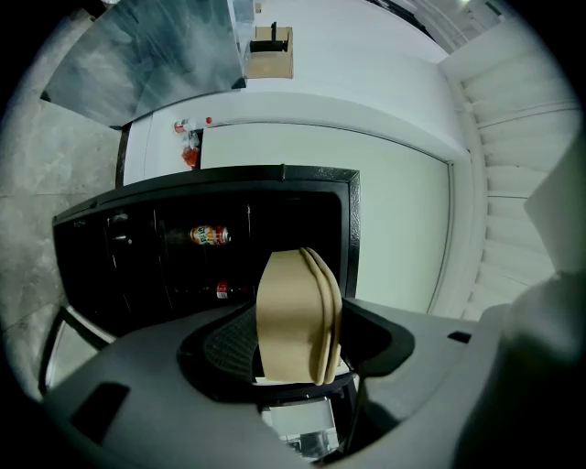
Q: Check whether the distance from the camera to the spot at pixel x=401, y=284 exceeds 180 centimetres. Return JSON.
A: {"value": false}
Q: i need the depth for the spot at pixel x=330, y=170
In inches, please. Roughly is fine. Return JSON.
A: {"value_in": 7}
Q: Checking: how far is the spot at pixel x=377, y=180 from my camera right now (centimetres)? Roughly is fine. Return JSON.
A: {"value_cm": 83}
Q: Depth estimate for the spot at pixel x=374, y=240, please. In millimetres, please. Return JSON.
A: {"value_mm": 902}
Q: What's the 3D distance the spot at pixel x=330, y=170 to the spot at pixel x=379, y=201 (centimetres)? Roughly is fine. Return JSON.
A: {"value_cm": 88}
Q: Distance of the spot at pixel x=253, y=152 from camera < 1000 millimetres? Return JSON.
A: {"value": true}
